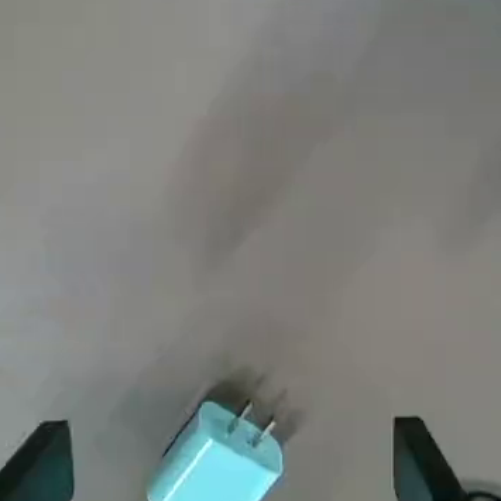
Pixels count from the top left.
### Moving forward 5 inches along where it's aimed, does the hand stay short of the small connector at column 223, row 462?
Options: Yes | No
No

